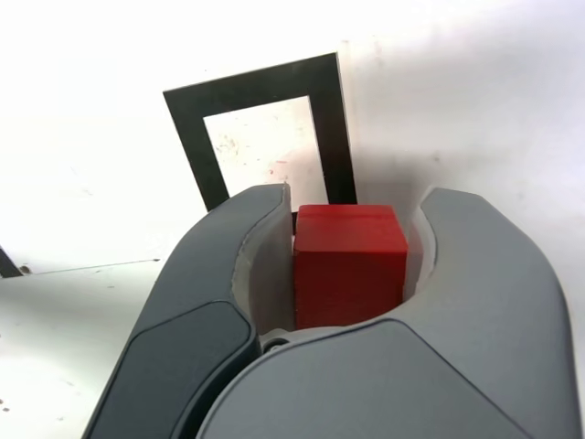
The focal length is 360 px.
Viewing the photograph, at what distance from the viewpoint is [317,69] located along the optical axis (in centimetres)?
18.5

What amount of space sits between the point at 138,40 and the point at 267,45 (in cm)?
6.8

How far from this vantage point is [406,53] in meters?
0.178

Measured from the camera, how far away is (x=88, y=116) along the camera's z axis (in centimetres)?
20.8

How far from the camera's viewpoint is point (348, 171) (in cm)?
21.4

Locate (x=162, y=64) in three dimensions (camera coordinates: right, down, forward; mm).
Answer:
(-68, -83, 190)

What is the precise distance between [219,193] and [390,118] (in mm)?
112

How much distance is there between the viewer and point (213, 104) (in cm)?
19.9

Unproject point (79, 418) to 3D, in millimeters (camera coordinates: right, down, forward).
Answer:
(-234, 221, 393)

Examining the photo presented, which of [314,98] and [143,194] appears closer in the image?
[314,98]

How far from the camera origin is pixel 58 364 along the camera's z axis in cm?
34.2

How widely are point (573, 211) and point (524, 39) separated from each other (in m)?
0.111

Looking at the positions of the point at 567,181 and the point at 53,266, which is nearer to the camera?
the point at 567,181

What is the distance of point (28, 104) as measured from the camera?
8.17 inches

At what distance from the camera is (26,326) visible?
0.315 m

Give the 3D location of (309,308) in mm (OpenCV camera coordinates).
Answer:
(7, 32, 128)

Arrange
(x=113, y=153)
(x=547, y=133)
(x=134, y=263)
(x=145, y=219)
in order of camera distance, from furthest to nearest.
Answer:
(x=134, y=263), (x=145, y=219), (x=113, y=153), (x=547, y=133)

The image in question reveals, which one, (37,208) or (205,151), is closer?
(205,151)

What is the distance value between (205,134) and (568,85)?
194 millimetres

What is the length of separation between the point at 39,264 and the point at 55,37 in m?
0.172

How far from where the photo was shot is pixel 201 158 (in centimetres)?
21.7

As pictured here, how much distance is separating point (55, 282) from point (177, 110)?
0.607 ft

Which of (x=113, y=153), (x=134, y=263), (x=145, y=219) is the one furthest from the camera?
(x=134, y=263)
